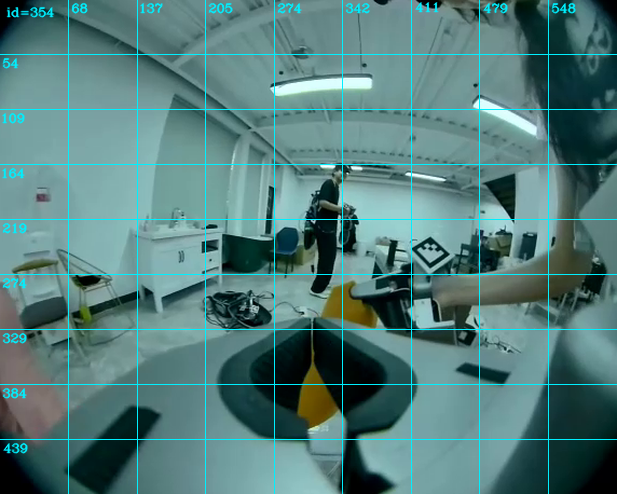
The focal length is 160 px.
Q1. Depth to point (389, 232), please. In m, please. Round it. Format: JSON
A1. {"value_m": 4.3}

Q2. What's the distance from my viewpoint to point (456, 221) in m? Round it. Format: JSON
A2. {"value_m": 3.8}

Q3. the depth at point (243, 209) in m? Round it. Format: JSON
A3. {"value_m": 3.2}

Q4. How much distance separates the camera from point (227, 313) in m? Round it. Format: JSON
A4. {"value_m": 1.4}

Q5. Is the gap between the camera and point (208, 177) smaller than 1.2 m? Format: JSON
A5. {"value": false}

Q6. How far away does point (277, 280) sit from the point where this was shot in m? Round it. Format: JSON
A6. {"value_m": 2.5}

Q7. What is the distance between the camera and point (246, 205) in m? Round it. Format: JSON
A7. {"value_m": 3.3}

